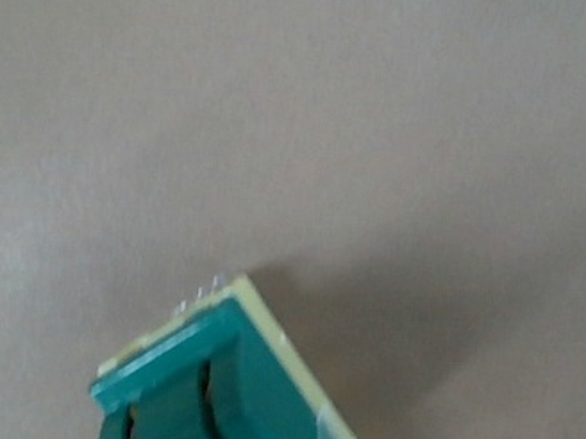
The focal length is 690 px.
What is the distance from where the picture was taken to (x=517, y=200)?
0.567 ft

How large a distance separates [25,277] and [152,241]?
0.038 m

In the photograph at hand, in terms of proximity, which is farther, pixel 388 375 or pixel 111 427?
pixel 388 375

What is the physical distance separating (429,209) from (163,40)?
0.079 metres

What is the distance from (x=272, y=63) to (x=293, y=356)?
0.075 m

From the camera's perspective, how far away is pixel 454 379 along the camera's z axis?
0.182 m

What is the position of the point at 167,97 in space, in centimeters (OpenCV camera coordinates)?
(-3.2, -3.1, 18.0)

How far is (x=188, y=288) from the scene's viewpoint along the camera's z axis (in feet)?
0.615

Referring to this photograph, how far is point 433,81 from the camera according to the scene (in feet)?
0.561

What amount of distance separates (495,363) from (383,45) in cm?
8.7

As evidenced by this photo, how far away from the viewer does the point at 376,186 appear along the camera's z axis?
6.96 inches

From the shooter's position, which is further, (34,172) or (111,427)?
(34,172)

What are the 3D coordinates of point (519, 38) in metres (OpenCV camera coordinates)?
(0.054, -0.043, 0.167)

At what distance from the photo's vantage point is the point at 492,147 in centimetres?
17.1

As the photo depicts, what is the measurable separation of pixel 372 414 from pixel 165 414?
0.061 m

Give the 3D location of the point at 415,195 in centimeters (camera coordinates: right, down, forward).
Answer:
(3.1, -0.6, 17.6)

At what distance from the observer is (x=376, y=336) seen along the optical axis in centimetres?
18.3

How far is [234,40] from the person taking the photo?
0.175 m

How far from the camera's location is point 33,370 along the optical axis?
0.647 ft

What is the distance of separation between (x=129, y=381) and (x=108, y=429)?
12mm
